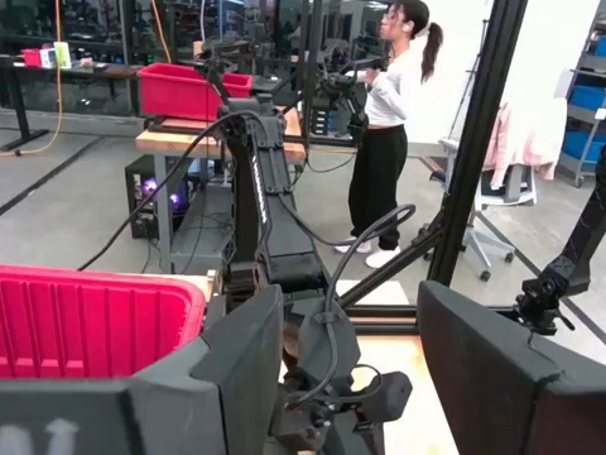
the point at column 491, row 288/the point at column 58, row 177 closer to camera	The point at column 491, row 288
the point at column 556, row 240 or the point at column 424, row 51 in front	The point at column 424, row 51
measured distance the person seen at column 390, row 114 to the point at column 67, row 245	2.03 metres
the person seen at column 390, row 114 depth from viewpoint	2.07 metres
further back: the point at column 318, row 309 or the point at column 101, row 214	The point at column 101, row 214
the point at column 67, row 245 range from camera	2.49 metres
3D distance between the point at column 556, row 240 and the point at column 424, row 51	2.21 metres
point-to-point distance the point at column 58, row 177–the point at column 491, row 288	3.37 metres
